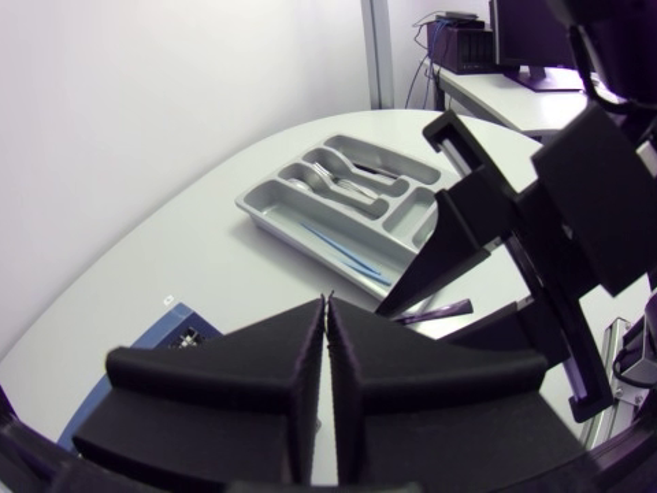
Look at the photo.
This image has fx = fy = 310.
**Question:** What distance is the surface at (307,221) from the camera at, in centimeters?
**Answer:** about 54.2 cm

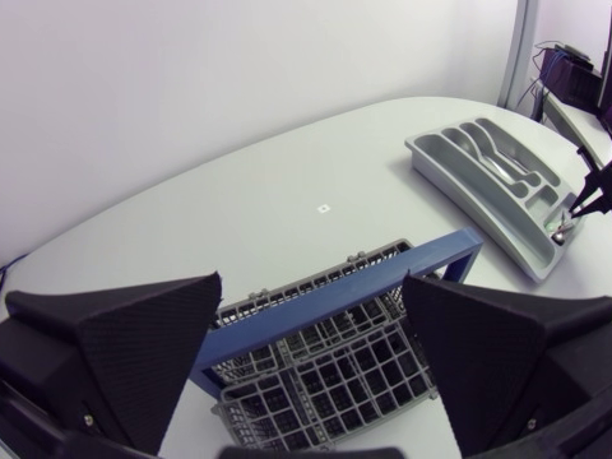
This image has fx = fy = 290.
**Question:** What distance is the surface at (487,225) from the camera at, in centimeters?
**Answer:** about 40.5 cm

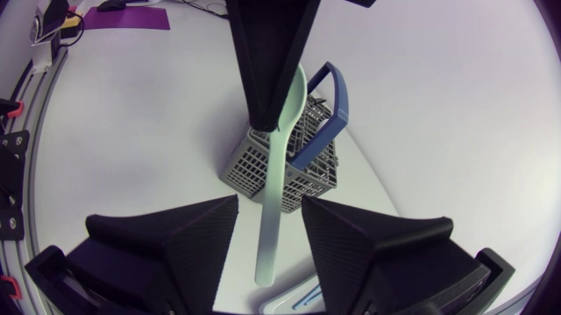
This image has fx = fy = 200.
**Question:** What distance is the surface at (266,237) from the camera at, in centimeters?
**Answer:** about 11.4 cm

